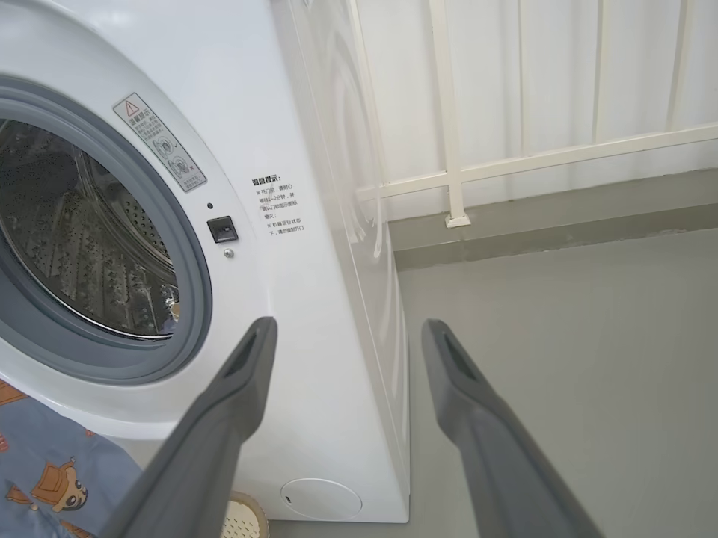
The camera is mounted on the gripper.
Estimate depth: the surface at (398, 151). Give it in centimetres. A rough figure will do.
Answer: around 91 centimetres
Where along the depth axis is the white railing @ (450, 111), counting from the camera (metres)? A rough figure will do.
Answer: around 0.84 metres
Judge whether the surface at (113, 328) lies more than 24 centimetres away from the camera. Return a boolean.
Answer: true
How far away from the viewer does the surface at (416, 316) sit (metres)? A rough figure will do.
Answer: around 0.84 metres
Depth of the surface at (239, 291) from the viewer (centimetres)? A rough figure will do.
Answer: around 33 centimetres
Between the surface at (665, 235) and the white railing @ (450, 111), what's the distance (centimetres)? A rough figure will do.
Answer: around 59 centimetres
